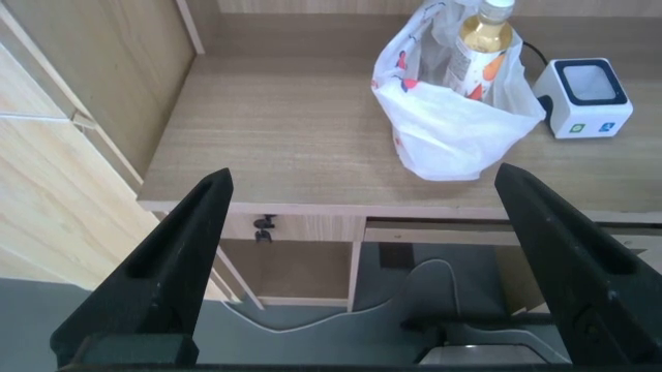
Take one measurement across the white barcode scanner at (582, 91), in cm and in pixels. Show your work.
Physical size ≈ 12.3 cm
Edge pixels: (581, 59), (584, 138)
Size in pixels = sqrt((584 - 581)^2 + (138 - 59)^2) = 79 px
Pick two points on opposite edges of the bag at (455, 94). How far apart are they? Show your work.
Physical size ≈ 23.0 cm
Edge pixels: (398, 33), (507, 150)
Size in pixels = sqrt((507 - 398)^2 + (150 - 33)^2) = 160 px
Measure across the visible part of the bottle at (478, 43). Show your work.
Physical size ≈ 6.5 cm
Edge pixels: (458, 36), (505, 54)
Size in pixels = sqrt((505 - 458)^2 + (54 - 36)^2) = 50 px
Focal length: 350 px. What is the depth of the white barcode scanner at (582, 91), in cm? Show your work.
Distance from the camera = focal length * physical size / size in pixels = 350 * 12.3 / 79 = 54.5 cm
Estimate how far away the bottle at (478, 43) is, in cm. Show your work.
Distance from the camera = focal length * physical size / size in pixels = 350 * 6.5 / 50 = 45.5 cm
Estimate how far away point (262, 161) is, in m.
0.504
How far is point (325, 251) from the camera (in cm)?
106.2
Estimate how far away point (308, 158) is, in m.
0.506
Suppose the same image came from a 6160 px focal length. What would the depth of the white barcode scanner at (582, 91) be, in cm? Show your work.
Distance from the camera = focal length * physical size / size in pixels = 6160 * 12.3 / 79 = 959.1 cm
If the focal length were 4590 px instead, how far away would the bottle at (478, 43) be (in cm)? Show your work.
Distance from the camera = focal length * physical size / size in pixels = 4590 * 6.5 / 50 = 596.7 cm
